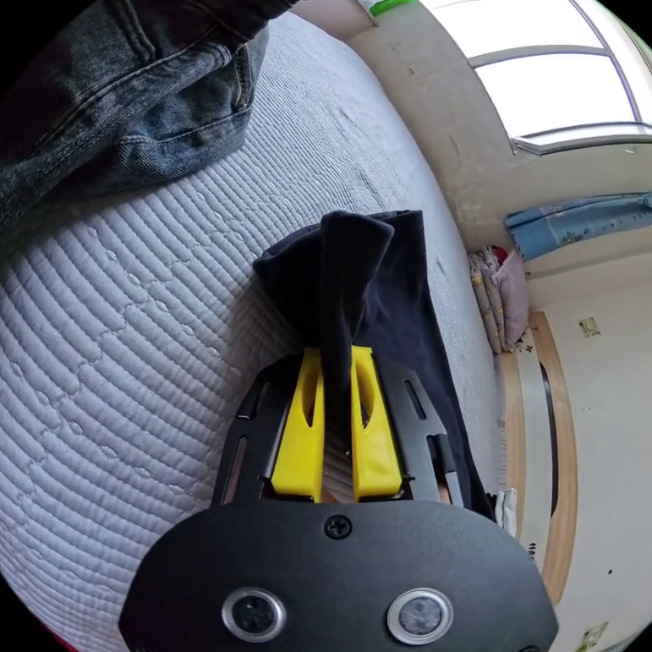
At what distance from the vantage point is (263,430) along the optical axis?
7.5 cm

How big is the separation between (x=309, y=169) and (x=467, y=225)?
1.85 metres

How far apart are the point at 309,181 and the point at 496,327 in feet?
6.00

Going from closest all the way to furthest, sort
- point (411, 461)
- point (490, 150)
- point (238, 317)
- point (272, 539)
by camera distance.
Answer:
point (272, 539), point (411, 461), point (238, 317), point (490, 150)

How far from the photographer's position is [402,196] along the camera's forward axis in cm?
45.4

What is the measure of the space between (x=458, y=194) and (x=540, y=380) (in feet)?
4.96

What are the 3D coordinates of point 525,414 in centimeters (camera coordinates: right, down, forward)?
(136.6, 59.4, 119.5)

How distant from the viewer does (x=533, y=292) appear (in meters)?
1.62

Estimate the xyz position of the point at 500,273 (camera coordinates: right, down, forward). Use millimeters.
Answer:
(1173, -376, 1329)

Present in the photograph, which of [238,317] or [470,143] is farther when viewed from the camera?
[470,143]

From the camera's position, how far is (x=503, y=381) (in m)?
1.45

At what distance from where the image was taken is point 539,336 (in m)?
1.50

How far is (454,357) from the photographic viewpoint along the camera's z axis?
1.659ft

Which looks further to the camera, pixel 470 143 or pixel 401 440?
pixel 470 143

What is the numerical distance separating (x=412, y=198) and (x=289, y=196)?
49.5cm

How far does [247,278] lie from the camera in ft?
0.41

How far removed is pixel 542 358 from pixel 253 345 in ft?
7.07

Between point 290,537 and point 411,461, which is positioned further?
point 411,461

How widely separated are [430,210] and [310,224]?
719 mm

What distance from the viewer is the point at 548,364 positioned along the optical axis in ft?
4.30

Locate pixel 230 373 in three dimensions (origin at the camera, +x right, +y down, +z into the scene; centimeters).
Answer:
(-4.5, 2.2, 10.6)

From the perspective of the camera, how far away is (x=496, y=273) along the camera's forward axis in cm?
132.5

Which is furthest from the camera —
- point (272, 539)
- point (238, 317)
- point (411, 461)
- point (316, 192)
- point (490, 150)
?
point (490, 150)
